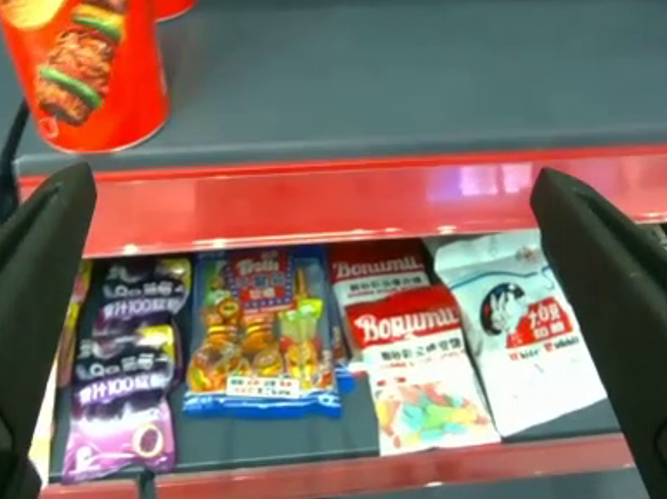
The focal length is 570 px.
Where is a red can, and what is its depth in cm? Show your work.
Pixel: (68, 11)
Edge pixels: (0, 25), (151, 0)
Apparent size = sqrt((151 - 0)^2 + (25 - 0)^2) = 153 px
True size ≈ 6.0 cm
Distance = focal length * true size / apparent size = 570 * 6.0 / 153 = 22.4 cm
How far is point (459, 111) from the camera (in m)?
0.286
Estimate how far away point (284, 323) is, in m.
0.624
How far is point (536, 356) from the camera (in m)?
0.610
